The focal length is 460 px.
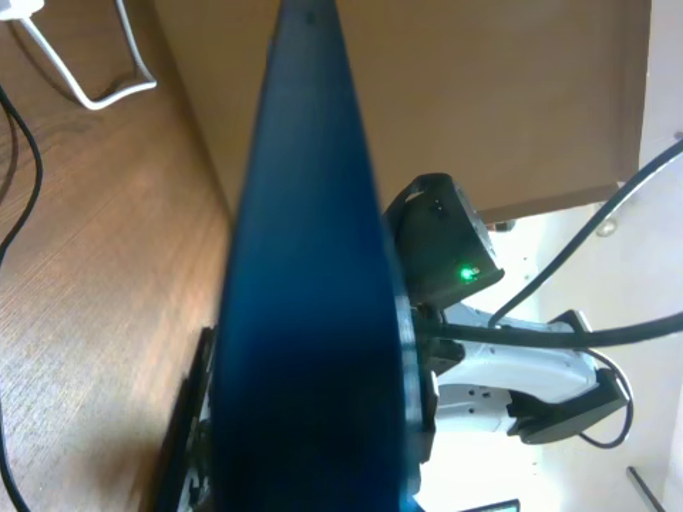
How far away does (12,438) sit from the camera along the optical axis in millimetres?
287

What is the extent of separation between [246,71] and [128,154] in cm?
34.7

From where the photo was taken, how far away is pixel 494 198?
939mm

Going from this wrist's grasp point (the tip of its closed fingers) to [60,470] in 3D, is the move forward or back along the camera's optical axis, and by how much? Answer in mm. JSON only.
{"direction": "forward", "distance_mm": 227}

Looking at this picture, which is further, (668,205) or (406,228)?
(668,205)

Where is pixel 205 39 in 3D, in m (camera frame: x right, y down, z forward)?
(-0.234, -0.373, 0.779)

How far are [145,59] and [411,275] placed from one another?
1.971 feet

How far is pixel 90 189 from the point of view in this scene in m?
0.441

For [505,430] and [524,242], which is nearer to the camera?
[505,430]

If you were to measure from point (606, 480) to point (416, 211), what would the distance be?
4.353 metres

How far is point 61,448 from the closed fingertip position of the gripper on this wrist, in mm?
327

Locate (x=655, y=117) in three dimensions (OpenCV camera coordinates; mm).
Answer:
(1712, -759, 2611)

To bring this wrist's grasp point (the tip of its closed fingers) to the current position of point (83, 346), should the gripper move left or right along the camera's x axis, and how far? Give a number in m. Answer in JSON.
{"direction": "left", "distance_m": 0.214}

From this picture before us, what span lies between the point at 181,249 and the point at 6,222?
1.018 feet

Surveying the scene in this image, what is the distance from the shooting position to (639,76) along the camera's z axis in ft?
2.762

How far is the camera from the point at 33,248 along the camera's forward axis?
346 mm

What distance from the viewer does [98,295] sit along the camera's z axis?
41.9 centimetres

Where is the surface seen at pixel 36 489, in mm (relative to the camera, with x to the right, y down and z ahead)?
(-206, 159, 297)

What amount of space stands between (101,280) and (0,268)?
118 mm

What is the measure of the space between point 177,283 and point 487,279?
44.9cm

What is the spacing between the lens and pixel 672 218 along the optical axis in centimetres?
288.4

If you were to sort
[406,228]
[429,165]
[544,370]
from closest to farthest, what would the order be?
[406,228] → [544,370] → [429,165]

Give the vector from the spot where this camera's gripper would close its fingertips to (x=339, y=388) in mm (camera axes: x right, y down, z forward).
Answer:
(6, -17, -37)

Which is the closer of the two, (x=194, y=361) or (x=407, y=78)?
(x=194, y=361)

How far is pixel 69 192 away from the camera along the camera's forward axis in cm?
40.7

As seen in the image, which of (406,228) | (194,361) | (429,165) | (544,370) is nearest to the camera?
(406,228)

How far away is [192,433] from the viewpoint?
523mm
